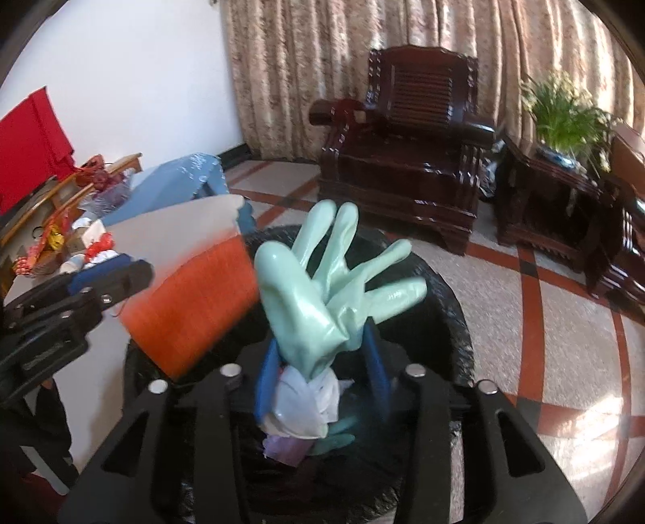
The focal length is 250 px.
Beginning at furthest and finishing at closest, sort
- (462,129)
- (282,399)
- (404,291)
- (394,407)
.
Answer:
(462,129), (404,291), (282,399), (394,407)

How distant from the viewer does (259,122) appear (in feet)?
6.655

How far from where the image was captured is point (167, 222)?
0.453 metres

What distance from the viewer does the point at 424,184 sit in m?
0.937

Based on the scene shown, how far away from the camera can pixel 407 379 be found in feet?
0.232

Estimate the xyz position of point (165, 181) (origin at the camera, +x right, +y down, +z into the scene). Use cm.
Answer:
(-56.4, -29.2, 71.4)

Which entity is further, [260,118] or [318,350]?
[260,118]

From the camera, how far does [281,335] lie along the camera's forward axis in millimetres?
99

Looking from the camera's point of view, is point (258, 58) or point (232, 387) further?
point (258, 58)

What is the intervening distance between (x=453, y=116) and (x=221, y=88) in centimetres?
216.8

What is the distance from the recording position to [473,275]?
0.905 metres

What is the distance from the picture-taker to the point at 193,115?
1.774 m

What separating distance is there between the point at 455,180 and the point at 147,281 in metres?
1.035

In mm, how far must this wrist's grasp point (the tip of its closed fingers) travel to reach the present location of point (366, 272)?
39

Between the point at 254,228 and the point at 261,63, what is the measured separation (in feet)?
6.408

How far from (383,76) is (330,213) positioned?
161.6 cm

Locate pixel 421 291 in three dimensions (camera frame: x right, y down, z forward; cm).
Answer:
(6.0, 1.7, 14.3)

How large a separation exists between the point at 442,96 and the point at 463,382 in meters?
1.555

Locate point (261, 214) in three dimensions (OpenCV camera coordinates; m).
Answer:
(-0.372, -0.298, 1.439)

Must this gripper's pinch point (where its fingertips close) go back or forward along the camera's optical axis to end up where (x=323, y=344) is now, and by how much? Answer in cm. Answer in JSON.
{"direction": "back", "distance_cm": 3.2}

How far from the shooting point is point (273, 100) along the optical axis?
1846 mm

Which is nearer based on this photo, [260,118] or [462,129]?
[462,129]

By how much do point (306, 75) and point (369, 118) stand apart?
78.3 cm

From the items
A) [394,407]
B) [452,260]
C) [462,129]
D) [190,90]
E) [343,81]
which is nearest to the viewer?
[394,407]

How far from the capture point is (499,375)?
0.562m

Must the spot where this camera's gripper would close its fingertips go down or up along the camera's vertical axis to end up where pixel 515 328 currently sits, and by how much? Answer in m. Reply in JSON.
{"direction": "down", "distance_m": 0.198}

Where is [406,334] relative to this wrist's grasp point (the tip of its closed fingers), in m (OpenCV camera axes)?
(0.090, 0.041, 0.126)
